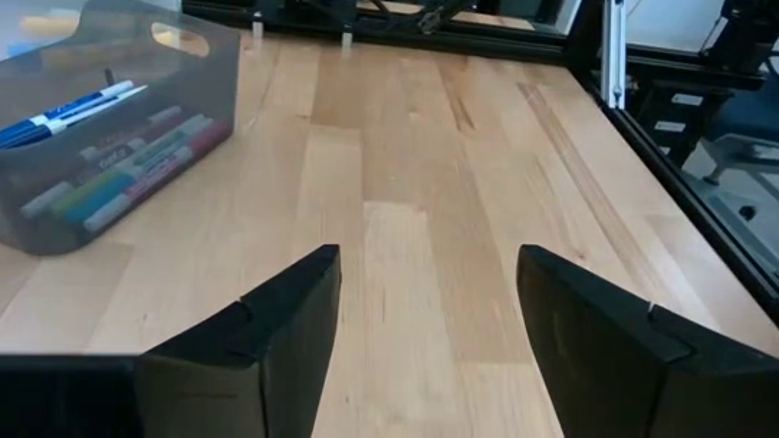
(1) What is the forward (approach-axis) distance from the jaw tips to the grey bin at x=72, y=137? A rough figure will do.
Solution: 14 centimetres
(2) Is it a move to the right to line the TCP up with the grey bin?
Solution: nope
